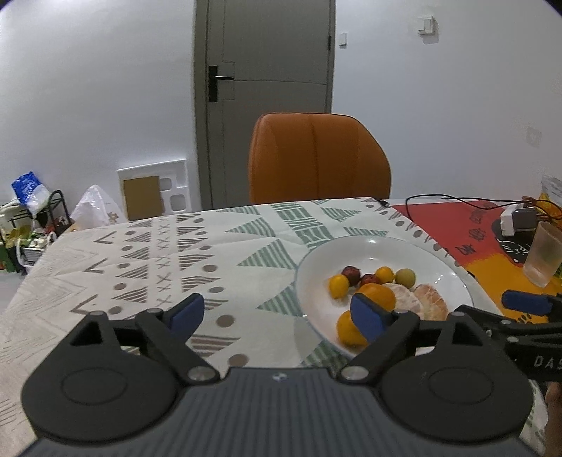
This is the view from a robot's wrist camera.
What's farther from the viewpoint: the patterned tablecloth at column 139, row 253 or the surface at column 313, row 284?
the patterned tablecloth at column 139, row 253
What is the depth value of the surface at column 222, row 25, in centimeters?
117 centimeters
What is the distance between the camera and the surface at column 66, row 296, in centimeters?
26 centimeters
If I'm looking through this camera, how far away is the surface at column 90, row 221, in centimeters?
126 centimeters
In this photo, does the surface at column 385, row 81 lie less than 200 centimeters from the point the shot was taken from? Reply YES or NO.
YES
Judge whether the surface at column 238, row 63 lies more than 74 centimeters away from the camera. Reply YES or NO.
YES
